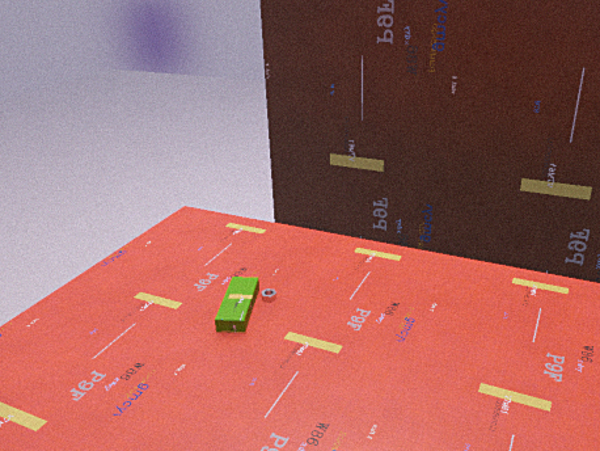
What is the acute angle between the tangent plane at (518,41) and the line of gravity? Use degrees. 0 deg
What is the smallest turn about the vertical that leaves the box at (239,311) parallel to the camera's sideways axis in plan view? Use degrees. 83 deg
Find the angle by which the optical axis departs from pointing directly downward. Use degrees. 63 deg
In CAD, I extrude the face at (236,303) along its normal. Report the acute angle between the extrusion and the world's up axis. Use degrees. 0 deg
